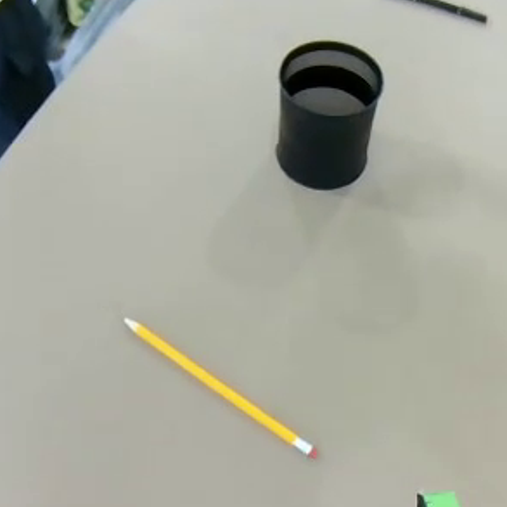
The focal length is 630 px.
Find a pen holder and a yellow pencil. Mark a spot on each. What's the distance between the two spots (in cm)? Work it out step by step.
Pen holder: at (331, 82), depth: about 50.0 cm
Yellow pencil: at (139, 329), depth: about 49.3 cm
Offset in the image plane: about 26.5 cm
Depth offset = 50.0 - 49.3 = 0.7 cm
Distance = sqrt(offset in the image plane^2 + depth offset^2) = sqrt(26.5^2 + 0.7^2) = 26.5 cm
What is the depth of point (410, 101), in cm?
56.7
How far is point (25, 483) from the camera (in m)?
0.459
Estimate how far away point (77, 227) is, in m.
0.532
